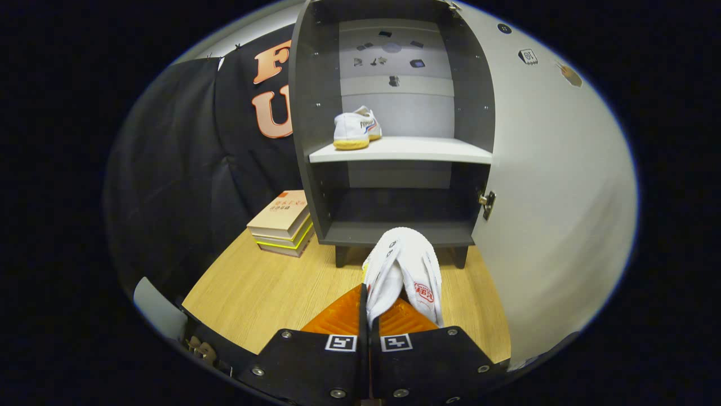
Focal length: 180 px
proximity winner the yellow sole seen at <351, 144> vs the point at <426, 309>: the point at <426, 309>
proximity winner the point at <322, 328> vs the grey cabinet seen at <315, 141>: the point at <322, 328>
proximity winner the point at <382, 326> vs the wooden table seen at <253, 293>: the point at <382, 326>
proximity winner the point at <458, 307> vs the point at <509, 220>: the point at <509, 220>
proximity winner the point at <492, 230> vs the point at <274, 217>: the point at <492, 230>
